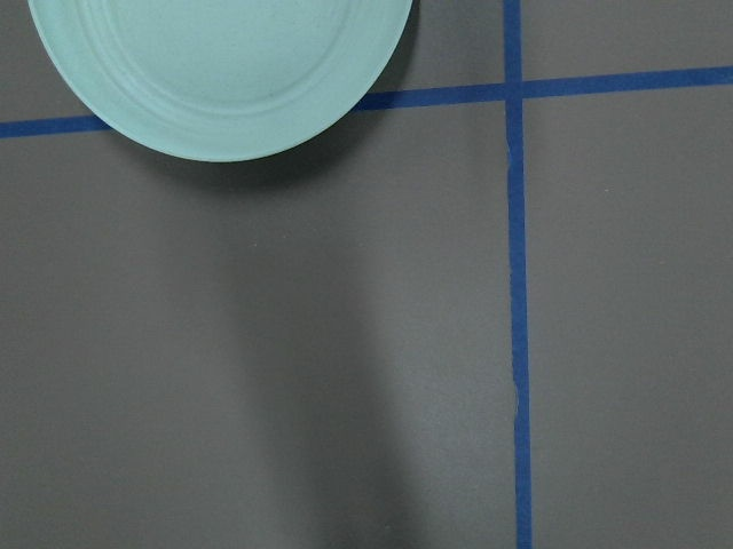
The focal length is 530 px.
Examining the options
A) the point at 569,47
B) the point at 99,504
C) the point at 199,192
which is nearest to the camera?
the point at 569,47

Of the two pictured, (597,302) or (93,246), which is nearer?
(597,302)

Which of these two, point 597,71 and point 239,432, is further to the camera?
point 239,432

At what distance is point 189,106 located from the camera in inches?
12.92

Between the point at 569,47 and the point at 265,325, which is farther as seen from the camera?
the point at 265,325

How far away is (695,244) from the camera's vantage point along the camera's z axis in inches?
12.62

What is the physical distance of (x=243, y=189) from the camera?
0.341 meters

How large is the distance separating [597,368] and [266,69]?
0.280 metres

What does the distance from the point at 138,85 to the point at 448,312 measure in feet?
0.793

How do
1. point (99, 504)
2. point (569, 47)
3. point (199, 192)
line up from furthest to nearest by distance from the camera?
point (99, 504)
point (199, 192)
point (569, 47)

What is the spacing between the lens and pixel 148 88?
1.077 ft

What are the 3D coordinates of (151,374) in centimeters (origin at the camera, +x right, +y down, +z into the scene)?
(-14.8, 7.0, 36.4)

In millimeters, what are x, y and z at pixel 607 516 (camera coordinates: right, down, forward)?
(160, 162, 350)

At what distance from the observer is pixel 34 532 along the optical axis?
0.391 metres

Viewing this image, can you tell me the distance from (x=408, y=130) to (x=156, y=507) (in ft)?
1.037

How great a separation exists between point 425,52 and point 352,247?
0.127 m

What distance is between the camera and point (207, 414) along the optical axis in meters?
0.365

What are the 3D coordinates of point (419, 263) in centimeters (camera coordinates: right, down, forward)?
(3.4, -0.6, 33.7)

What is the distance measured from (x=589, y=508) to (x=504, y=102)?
0.270m

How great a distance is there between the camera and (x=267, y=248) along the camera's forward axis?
34.5 cm

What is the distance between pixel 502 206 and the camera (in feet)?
1.075

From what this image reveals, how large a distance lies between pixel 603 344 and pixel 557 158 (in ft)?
0.397

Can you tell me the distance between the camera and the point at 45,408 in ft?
1.232
